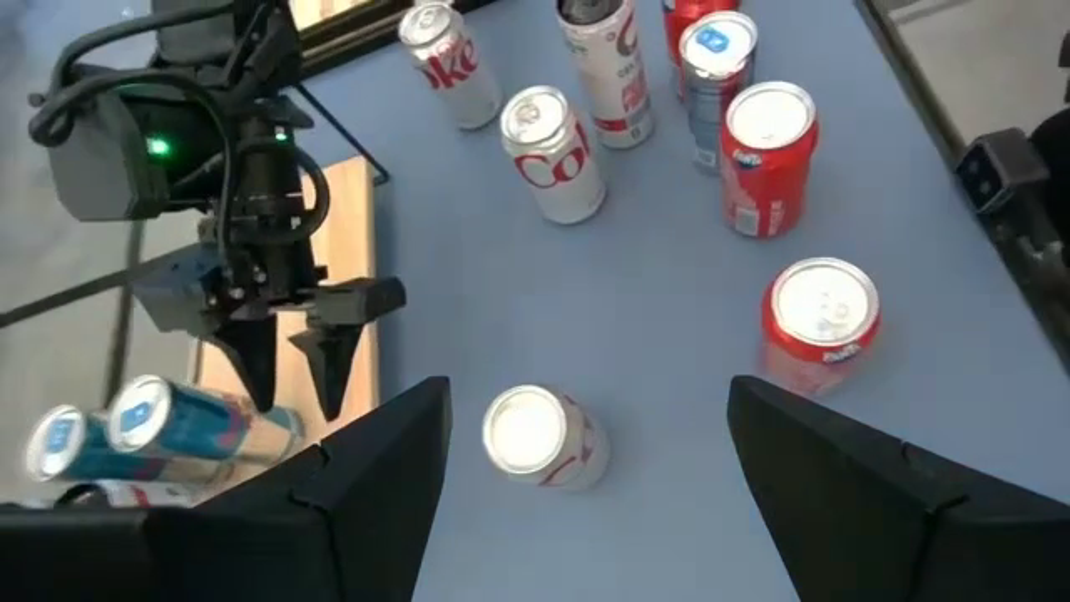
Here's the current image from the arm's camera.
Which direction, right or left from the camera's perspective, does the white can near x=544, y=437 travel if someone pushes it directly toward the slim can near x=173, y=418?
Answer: Left.
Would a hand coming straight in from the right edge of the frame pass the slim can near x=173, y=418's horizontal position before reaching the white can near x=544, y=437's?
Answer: No.
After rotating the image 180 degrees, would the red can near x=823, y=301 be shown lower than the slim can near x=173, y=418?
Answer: Yes.
